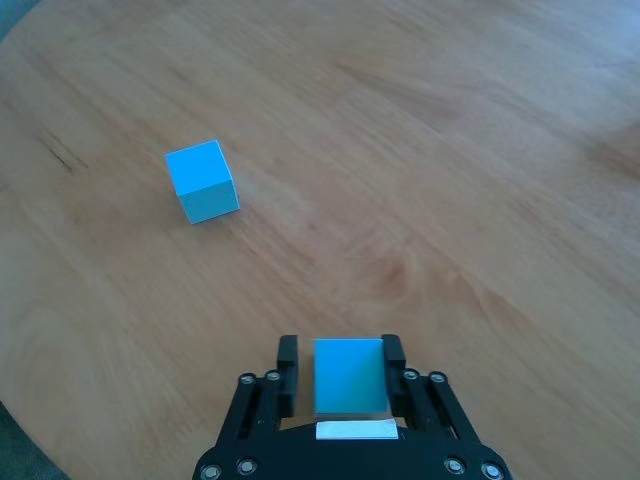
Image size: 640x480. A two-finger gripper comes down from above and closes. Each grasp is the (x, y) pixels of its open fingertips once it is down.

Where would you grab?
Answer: [[162, 205], [248, 178]]

